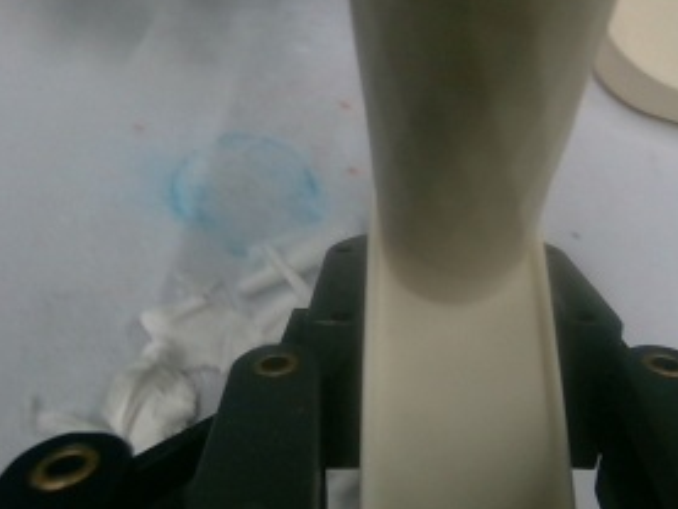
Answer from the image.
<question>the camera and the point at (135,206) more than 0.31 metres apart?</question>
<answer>no</answer>
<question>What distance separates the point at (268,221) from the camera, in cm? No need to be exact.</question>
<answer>17 centimetres</answer>
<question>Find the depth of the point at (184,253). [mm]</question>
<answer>163 millimetres</answer>
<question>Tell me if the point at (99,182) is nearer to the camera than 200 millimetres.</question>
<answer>yes</answer>
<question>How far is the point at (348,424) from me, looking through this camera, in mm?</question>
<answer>76 millimetres</answer>
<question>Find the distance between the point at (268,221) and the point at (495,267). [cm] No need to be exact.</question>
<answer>10 centimetres</answer>
